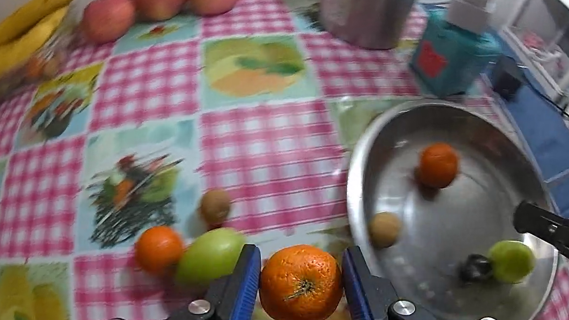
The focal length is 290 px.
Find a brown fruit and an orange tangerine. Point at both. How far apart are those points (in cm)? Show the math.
Brown fruit: pixel (216, 206), depth ≈ 19.7 cm
Orange tangerine: pixel (300, 285), depth ≈ 10.1 cm
Gap in the image plane ≈ 6.1 cm
Depth gap = 19.7 - 10.1 = 9.6 cm
Distance = √(gap in the image plane² + depth gap²) = √(6.1² + 9.6²) = 11.4 cm
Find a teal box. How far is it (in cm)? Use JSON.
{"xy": [454, 56], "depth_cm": 26.3}
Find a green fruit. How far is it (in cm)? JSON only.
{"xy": [210, 261], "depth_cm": 16.7}
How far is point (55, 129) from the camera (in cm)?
23.3
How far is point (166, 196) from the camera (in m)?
0.219
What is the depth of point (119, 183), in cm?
21.8
